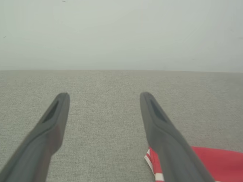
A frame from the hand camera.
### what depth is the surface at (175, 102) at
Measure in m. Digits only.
0.368

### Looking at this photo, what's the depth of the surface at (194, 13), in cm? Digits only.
61.4

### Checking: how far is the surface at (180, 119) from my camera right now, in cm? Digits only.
32.6

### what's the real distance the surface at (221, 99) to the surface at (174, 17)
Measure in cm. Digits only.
34.9

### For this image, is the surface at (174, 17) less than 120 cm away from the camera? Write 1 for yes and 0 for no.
1

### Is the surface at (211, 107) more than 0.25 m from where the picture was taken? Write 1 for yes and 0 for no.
1

